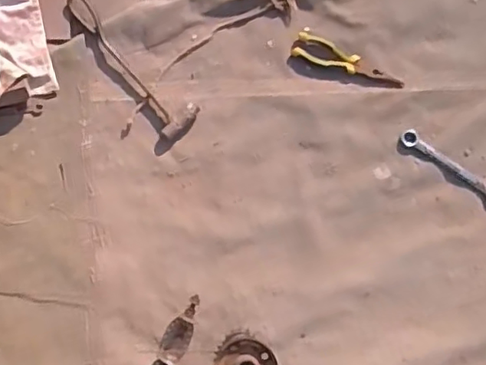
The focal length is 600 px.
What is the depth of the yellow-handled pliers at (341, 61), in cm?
102.7
